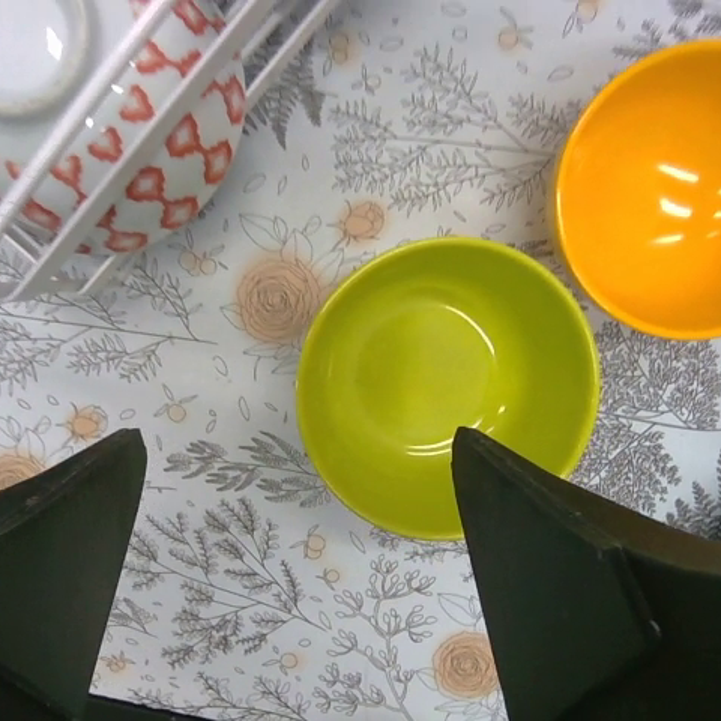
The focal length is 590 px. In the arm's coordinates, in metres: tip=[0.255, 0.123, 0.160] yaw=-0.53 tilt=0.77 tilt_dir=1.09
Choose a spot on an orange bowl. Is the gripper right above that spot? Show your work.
Orange bowl: at (670, 165)
Spot straight below the gripper: (308, 399)
Offset right in the image ≈ 0.156 m
Offset up in the image ≈ 0.095 m
Image right, in the arm's axes = (cos(yaw), sin(yaw)) = (cos(-0.53), sin(-0.53)) = (0.863, -0.506)
Image up, in the arm's axes = (-sin(yaw), cos(yaw)) = (0.506, 0.863)
Move = offset right × image right + offset up × image up = 0.156 × (0.863, -0.506) + 0.095 × (0.506, 0.863) = (0.183, 0.003) m
Goal = tip + move = (0.255, 0.123) + (0.183, 0.003) = (0.438, 0.126) m
Length of the move = √(0.183² + 0.003²) = 0.183 m
Lined up (within 0.02 m)? 0.183 ≥ 0.02, so no
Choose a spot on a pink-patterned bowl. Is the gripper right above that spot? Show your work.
Pink-patterned bowl: at (17, 59)
Spot straight below the gripper: (308, 399)
Offset right in the image ≈ -0.088 m
Offset up in the image ≈ 0.111 m
Image right, in the arm's axes = (cos(yaw), sin(yaw)) = (cos(-0.53), sin(-0.53)) = (0.863, -0.506)
Image up, in the arm's axes = (-sin(yaw), cos(yaw)) = (0.506, 0.863)
Move = offset right × image right + offset up × image up = -0.088 × (0.863, -0.506) + 0.111 × (0.506, 0.863) = (-0.020, 0.140) m
Goal = tip + move = (0.255, 0.123) + (-0.020, 0.140) = (0.235, 0.263) m
Length of the move = √((-0.020)² + 0.140²) = 0.141 m
Lined up (within 0.02 m)? 0.141 ≥ 0.02, so no
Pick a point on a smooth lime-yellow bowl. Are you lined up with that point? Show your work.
Smooth lime-yellow bowl: at (449, 334)
Spot straight below the gripper: (308, 399)
Offset right in the image ≈ 0.060 m
Offset up in the image ≈ 0.022 m
Image right, in the arm's axes = (cos(yaw), sin(yaw)) = (cos(-0.53), sin(-0.53)) = (0.863, -0.506)
Image up, in the arm's axes = (-sin(yaw), cos(yaw)) = (0.506, 0.863)
Move = offset right × image right + offset up × image up = 0.060 × (0.863, -0.506) + 0.022 × (0.506, 0.863) = (0.063, -0.011) m
Goal = tip + move = (0.255, 0.123) + (0.063, -0.011) = (0.318, 0.112) m
Length of the move = √(0.063² + (-0.011)²) = 0.064 m
Lined up (within 0.02 m)? 0.064 ≥ 0.02, so no
